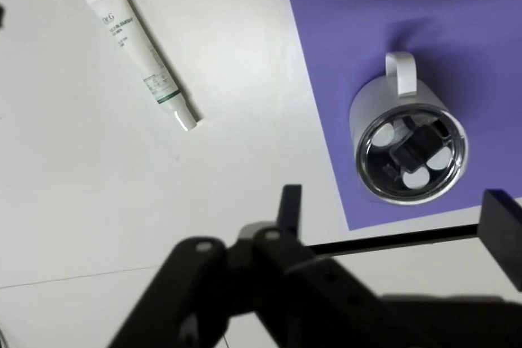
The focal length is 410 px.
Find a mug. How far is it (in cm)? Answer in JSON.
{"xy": [409, 139], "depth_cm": 31.2}
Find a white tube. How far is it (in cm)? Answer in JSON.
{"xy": [107, 1], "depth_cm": 35.0}
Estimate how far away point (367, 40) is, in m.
0.370
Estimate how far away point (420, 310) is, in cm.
9.4
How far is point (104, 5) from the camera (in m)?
0.350
